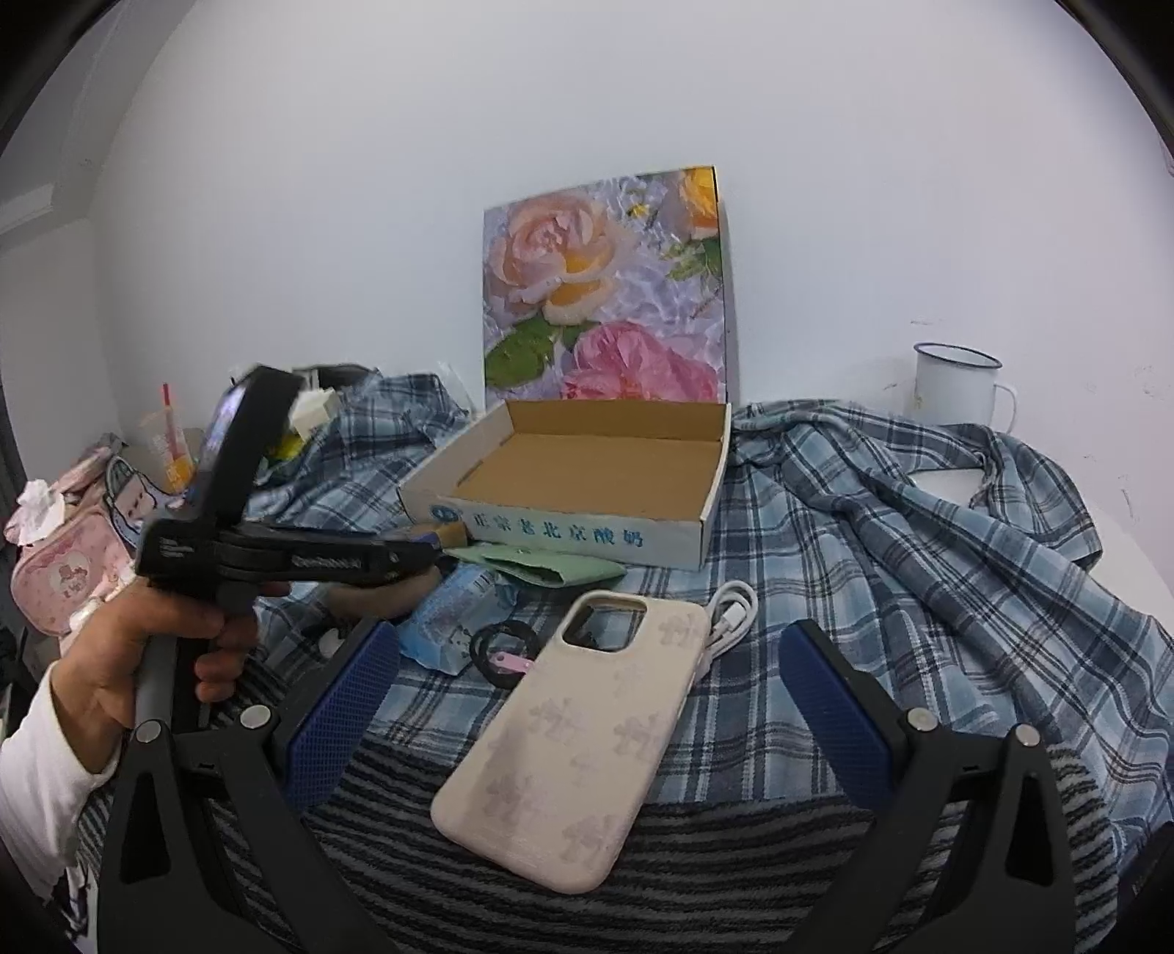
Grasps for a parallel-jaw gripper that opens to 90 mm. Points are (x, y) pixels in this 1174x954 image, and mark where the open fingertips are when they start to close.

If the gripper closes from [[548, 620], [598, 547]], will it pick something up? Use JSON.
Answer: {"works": false, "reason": "slips"}

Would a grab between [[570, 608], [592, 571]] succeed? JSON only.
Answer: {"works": false, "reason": "slips"}

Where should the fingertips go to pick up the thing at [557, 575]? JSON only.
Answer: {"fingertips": [[503, 599], [533, 560]]}

